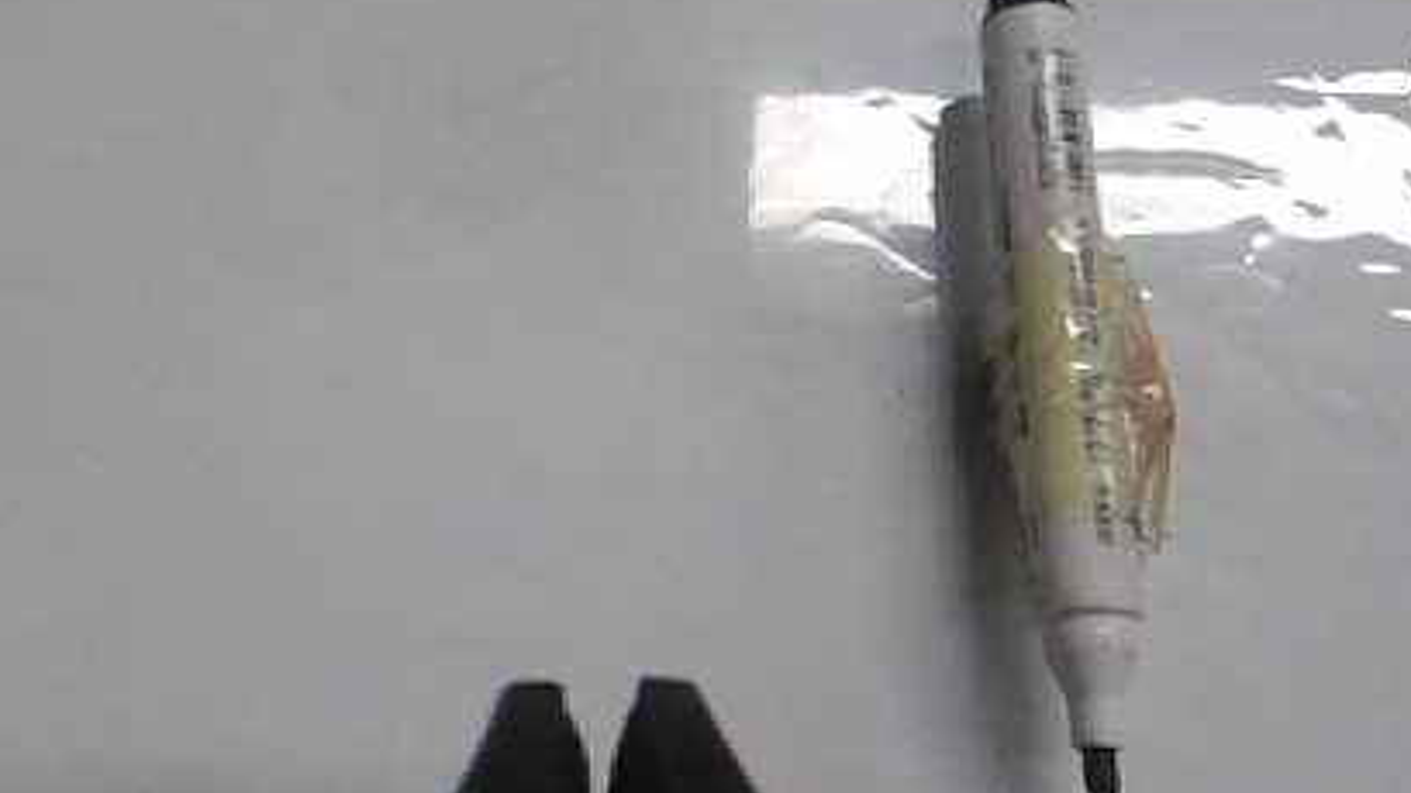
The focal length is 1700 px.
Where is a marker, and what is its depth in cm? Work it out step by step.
Pixel: (1071, 353)
Edge pixels: (990, 4), (1137, 657)
Apparent span = √((1137 - 990)² + (657 - 4)²) = 669 px
True span ≈ 10.7 cm
Depth = focal length · true span / apparent span = 1700 · 10.7 / 669 = 27.2 cm
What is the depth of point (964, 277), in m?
0.286
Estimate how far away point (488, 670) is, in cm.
26.2
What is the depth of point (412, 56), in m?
0.298
